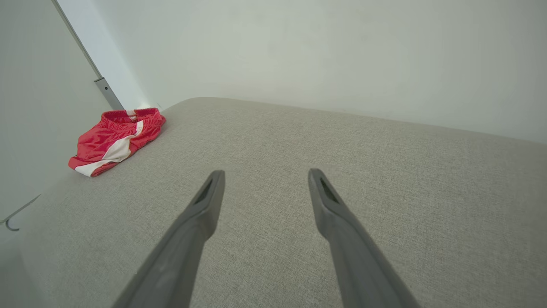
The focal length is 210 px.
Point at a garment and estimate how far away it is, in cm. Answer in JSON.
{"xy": [128, 128], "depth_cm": 43.3}
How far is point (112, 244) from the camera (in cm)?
26.3
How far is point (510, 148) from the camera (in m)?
0.265
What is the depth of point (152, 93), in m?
0.983
